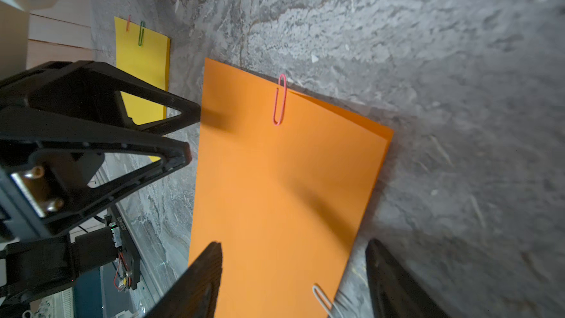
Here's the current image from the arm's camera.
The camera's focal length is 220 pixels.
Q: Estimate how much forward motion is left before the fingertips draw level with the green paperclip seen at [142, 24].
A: 8.9 in
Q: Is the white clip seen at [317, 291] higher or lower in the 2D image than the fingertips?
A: lower
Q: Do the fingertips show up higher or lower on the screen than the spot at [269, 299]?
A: higher
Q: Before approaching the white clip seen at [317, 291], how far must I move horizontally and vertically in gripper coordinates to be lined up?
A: 0.4 in right, then 1.5 in down
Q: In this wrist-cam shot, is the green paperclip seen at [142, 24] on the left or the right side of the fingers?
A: left
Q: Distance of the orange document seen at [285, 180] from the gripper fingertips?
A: 1.6 in
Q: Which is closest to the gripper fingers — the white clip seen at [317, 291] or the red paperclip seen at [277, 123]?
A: the white clip
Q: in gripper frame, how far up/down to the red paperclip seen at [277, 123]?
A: 1.4 in up
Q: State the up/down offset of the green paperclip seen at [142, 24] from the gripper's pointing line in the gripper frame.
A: 3.1 in up
